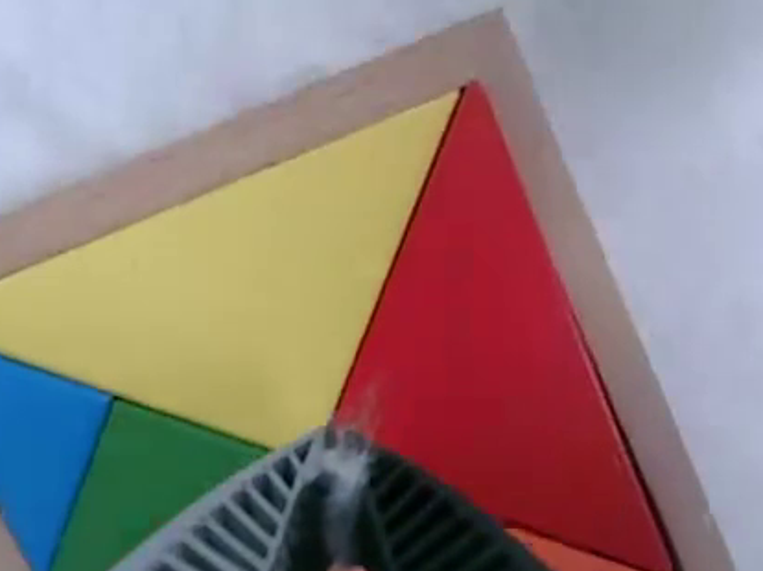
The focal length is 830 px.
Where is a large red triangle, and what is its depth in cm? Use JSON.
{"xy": [487, 336], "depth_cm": 14.7}
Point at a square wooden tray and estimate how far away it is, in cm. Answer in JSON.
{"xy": [542, 120], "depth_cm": 14.8}
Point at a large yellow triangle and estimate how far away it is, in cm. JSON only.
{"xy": [220, 290], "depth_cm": 14.1}
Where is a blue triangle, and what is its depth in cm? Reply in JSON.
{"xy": [17, 428], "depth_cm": 13.8}
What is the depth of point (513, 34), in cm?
15.3
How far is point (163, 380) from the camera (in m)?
0.140
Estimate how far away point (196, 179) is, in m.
0.141
